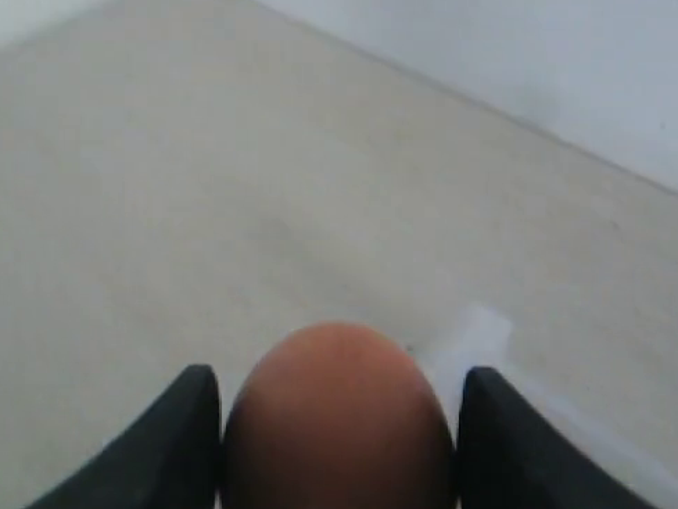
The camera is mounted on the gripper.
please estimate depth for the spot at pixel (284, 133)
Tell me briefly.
Depth: 0.580 m.
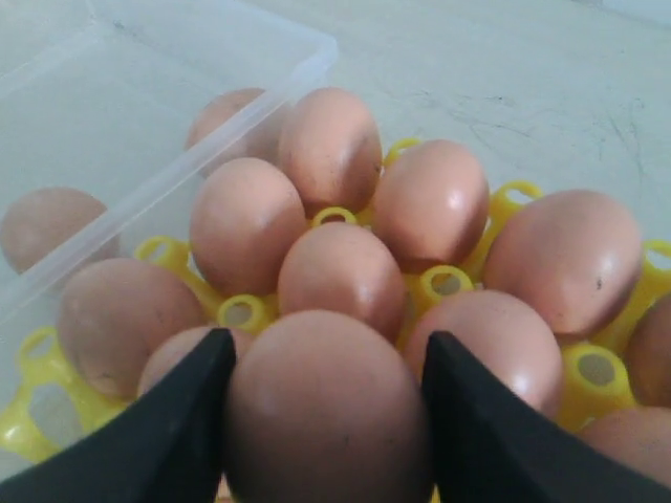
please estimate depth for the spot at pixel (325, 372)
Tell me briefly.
Depth: 0.088 m.
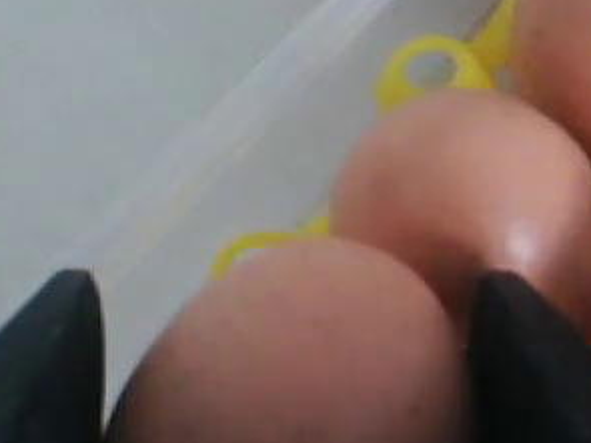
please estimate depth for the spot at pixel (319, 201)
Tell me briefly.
Depth: 0.207 m.
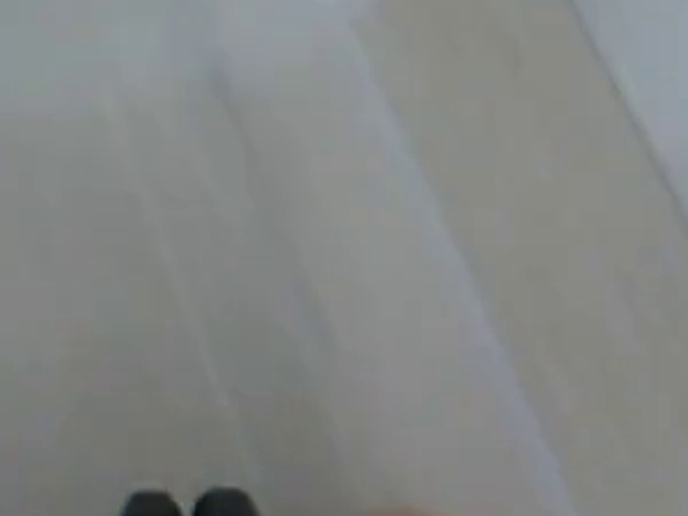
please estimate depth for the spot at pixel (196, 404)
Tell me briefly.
Depth: 0.310 m.
